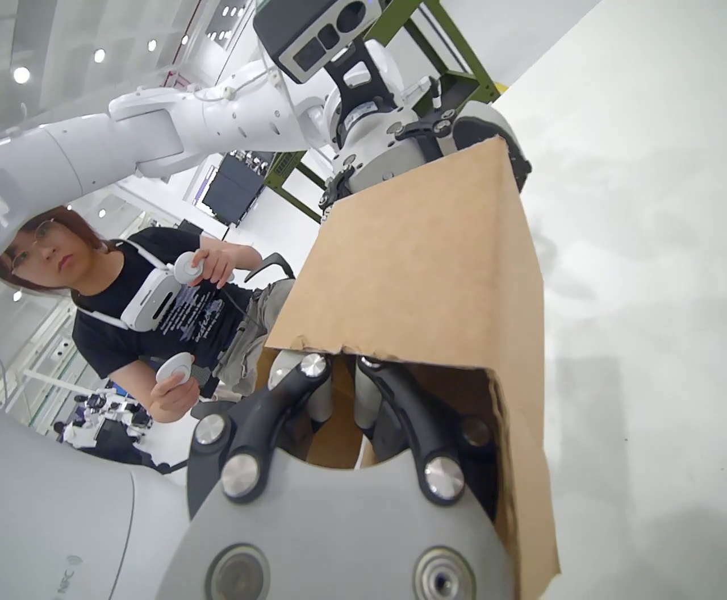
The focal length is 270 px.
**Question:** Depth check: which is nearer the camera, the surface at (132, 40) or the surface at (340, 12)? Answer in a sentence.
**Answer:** That would be the surface at (340, 12).

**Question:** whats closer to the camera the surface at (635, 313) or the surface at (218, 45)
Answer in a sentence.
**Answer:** That would be the surface at (635, 313).

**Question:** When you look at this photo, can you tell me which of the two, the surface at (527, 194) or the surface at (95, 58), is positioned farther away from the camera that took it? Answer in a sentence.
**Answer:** The surface at (95, 58) is farther.

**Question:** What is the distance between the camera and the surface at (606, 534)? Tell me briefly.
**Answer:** Looks like 5.3 inches.

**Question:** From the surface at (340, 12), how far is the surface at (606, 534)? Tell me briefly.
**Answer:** Just about 13.0 inches.

